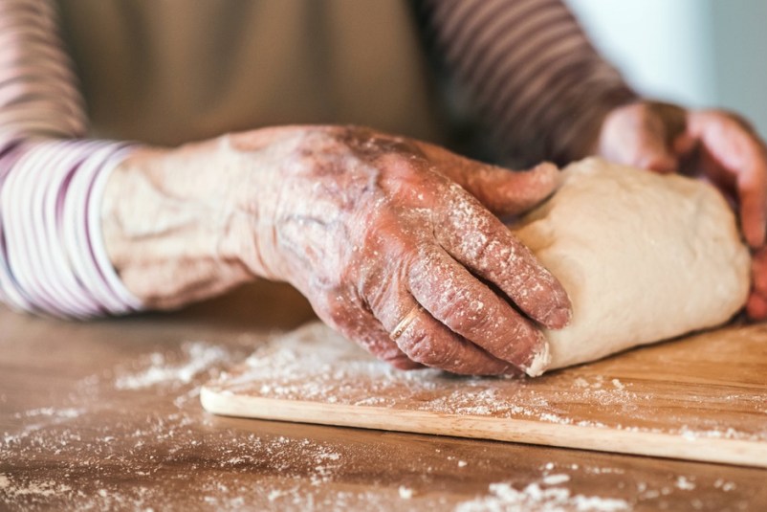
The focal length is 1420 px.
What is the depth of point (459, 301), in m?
0.604
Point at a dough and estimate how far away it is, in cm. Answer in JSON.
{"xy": [637, 258], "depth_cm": 67.4}
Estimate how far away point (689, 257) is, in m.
0.693
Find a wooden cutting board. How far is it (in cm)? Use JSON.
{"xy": [636, 393], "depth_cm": 61.9}
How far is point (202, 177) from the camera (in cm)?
69.6
